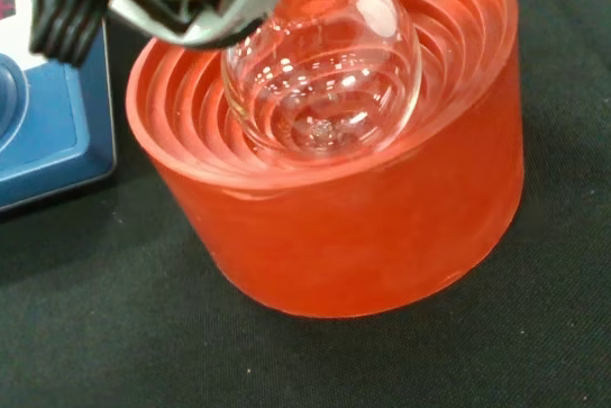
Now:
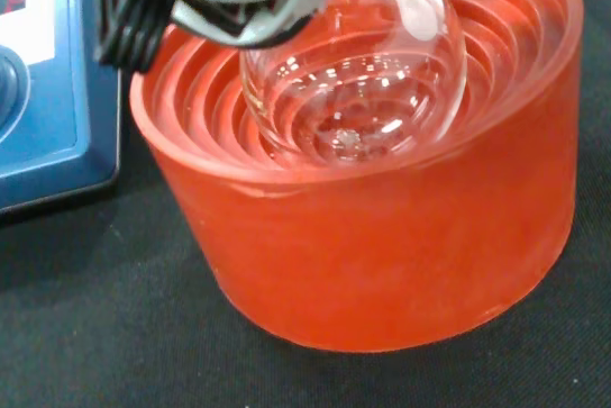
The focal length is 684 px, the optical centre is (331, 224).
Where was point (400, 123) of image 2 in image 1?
[366, 114]
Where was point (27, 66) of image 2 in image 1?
[24, 72]
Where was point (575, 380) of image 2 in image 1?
[522, 331]
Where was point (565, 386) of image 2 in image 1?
[514, 336]
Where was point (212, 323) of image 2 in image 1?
[213, 298]
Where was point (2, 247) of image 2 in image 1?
[17, 238]
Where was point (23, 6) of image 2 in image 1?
[13, 12]
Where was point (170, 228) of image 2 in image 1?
[167, 213]
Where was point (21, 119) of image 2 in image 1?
[23, 123]
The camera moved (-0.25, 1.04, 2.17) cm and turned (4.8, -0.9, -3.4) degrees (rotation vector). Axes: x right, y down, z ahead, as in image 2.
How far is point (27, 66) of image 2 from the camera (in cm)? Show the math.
Same point in image 1: (24, 72)
Lens distortion: small
With the camera's turn undone = (24, 72) rotated by (-4.8, 0.9, 3.4) degrees = (49, 115)
Parallax in y = 115 − 66 = 49 px
Pixels from centre = 115 − 224 = -109 px
Depth = (focal length × move down − pixels from centre × move ahead) / parallax = (684 × 1.04 − (-109) × 2.17) / 49 = (711.36 − (-236.53)) / 49 = 947.89 / 49 = 19.3 cm
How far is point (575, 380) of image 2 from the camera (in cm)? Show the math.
Same point in image 1: (522, 331)
Lens distortion: small
With the camera's turn undone = (522, 331) rotated by (-4.8, 0.9, 3.4) degrees = (529, 403)
Parallax in x = 529 − 575 = -46 px
Pixels from centre = 529 − 331 = 198 px
Depth = (focal length × move right − pixels from centre × move ahead) / parallax = (684 × (-0.25) − 198 × 2.17) / (-46) = (-171 − 429.66) / (-46) = -600.66 / (-46) = 13.1 cm
